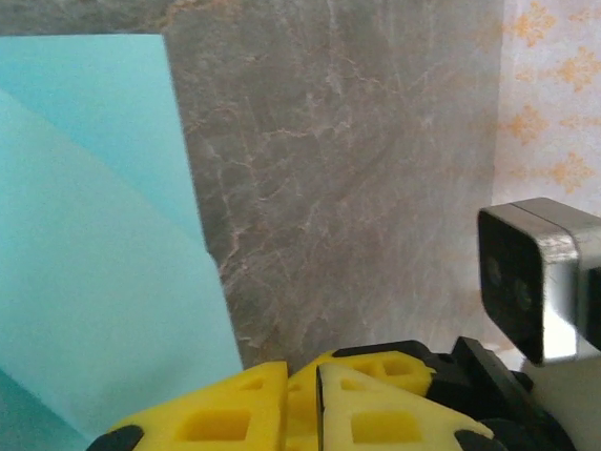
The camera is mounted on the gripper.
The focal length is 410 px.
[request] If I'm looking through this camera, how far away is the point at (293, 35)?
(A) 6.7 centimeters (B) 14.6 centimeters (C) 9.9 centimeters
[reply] (B) 14.6 centimeters
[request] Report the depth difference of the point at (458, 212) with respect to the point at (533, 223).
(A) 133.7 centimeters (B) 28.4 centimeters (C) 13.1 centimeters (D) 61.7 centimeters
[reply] (B) 28.4 centimeters
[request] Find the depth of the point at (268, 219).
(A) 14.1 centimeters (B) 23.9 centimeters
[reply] (A) 14.1 centimeters
